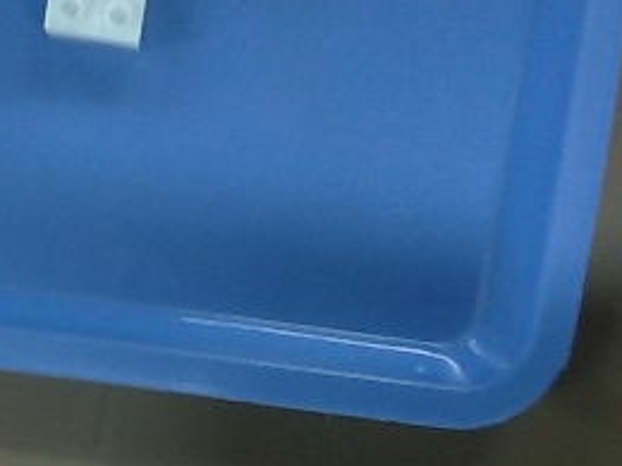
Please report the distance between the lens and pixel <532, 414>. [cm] 41.4
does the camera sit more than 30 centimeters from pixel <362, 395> yep
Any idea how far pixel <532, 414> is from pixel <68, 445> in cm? 16.9
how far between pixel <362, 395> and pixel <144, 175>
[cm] 10.7
